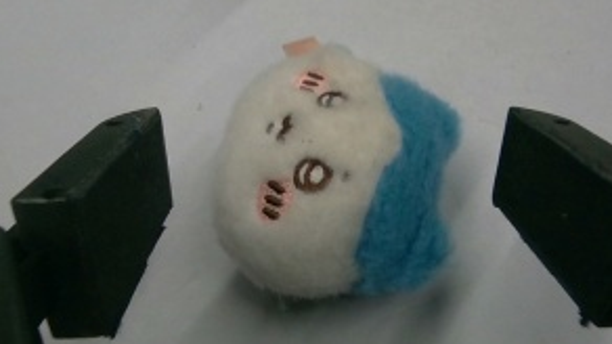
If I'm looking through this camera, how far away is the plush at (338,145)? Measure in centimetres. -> 9.5 centimetres
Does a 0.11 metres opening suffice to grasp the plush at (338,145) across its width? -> Yes
